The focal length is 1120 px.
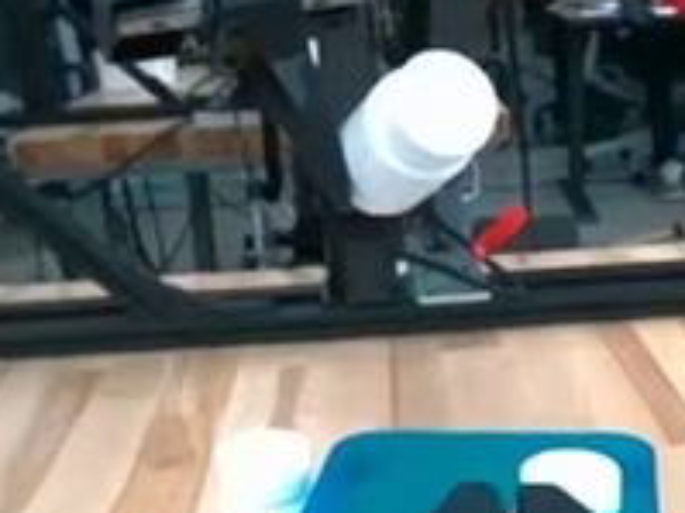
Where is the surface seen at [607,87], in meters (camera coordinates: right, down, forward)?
(1.007, -0.632, 4.219)

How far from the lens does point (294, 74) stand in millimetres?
412

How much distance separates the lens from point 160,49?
430 mm

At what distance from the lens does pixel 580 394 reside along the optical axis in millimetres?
646

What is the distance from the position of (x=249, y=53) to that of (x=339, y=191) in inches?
2.33

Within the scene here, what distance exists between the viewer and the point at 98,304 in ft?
2.710

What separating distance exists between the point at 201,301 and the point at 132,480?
0.229 meters

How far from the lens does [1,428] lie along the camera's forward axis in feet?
2.191

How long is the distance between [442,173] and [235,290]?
0.471 meters

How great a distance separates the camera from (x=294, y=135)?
16.53 inches

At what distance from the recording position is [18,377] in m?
0.751

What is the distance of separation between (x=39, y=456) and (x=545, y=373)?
0.303m

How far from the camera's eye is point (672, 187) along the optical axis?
164.17 inches

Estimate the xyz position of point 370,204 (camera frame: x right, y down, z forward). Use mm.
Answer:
(11, -19, 421)

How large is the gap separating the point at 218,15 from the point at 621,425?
0.333 meters

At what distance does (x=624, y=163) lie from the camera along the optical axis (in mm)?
4307

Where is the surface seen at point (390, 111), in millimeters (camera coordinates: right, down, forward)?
(17, -47, 375)
